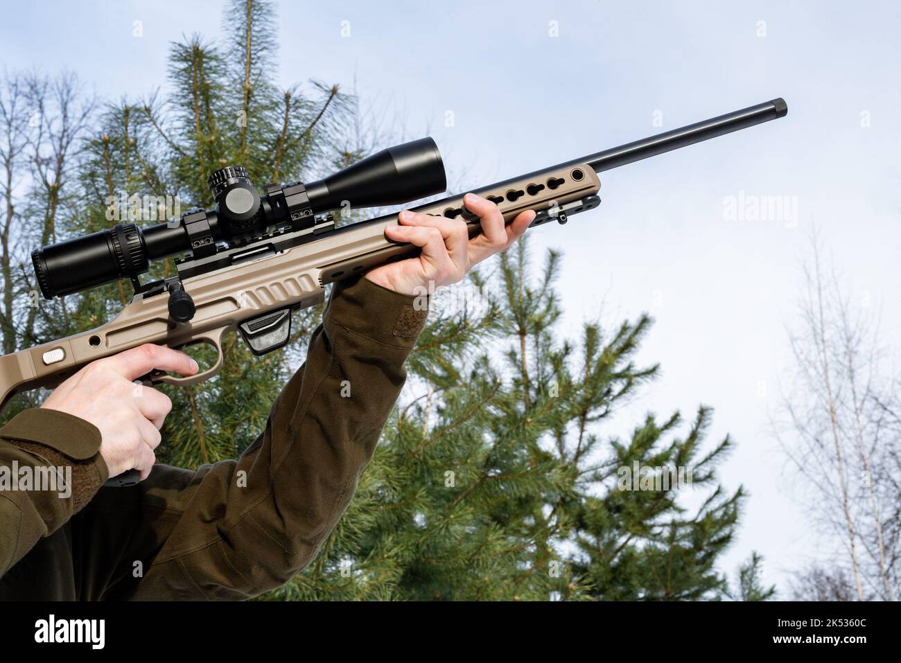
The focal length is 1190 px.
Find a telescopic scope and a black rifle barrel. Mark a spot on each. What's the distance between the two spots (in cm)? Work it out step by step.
Telescopic scope: at (240, 217), depth: about 104.5 cm
Black rifle barrel: at (667, 140), depth: about 112.6 cm
Gap across the image: about 39.9 cm
Depth gap = 112.6 - 104.5 = 8.1 cm
Total distance = sqrt(gap across the image^2 + depth gap^2) = sqrt(39.9^2 + 8.1^2) = 40.7 cm
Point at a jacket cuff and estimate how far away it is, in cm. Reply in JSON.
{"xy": [378, 312], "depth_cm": 101.2}
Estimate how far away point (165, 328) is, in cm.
103.4
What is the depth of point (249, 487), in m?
1.051
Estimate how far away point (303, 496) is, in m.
1.016
